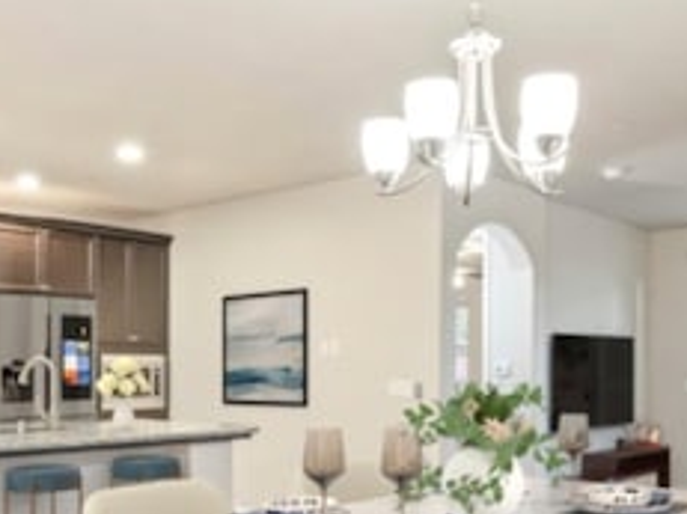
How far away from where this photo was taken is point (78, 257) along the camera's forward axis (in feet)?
23.0

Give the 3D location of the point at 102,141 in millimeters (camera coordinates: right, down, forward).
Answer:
(-1447, -673, 5465)

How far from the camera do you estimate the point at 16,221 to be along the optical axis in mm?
6622

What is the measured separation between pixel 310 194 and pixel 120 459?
8.97ft

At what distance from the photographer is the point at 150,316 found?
24.8ft

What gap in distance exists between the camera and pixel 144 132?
208 inches

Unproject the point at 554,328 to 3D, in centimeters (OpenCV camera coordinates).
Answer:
(165, 59, 739)

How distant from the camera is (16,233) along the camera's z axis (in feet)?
21.8

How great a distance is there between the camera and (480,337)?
8139 mm

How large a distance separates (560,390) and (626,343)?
135cm

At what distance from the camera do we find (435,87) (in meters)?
2.54

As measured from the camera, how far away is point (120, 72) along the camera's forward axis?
13.9 feet

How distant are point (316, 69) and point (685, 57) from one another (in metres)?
1.57

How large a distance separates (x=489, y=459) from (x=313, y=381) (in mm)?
4301

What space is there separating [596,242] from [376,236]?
2639mm

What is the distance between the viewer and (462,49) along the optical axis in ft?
8.45

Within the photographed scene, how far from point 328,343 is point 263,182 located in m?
1.25

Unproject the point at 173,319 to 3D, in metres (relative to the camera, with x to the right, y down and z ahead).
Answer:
(-1.46, 0.55, 7.69)
